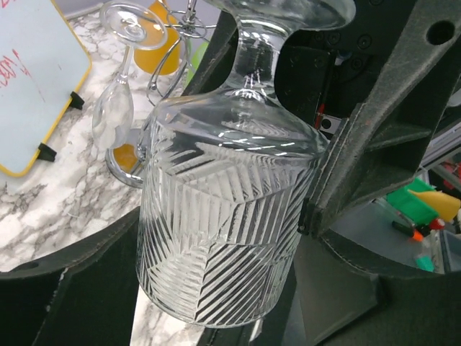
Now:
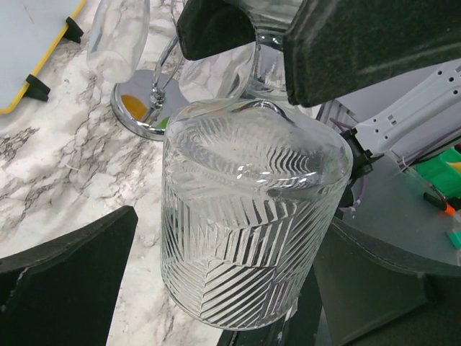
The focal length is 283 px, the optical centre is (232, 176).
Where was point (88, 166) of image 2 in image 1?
[86, 213]
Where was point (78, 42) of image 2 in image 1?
[80, 108]
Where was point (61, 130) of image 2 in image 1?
[65, 184]
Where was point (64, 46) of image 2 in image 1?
[68, 113]
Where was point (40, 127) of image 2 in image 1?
[48, 183]
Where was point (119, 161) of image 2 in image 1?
[111, 207]
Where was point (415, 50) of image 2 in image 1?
moved
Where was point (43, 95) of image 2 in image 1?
[51, 157]
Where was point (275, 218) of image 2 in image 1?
moved
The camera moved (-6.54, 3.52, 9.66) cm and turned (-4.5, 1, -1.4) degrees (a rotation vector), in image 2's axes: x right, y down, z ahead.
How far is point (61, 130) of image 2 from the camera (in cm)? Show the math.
Match in image 1: (65, 184)
Lens distortion: small
Without the rotation = (65, 184) rotated by (4.5, -1, 1.4) degrees = (58, 158)
Parallax in y = 158 - 130 = 28 px
Pixels from centre = 158 - 176 = -18 px
Depth = (focal length * move down - pixels from centre * move ahead) / parallax = (283 * 3.52 - (-18) * 9.66) / 28 = (996.16 - (-173.88)) / 28 = 1170.04 / 28 = 41.8 cm
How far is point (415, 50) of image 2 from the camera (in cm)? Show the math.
Match in image 1: it moved, so can't triangulate
Depth: about 6.2 cm
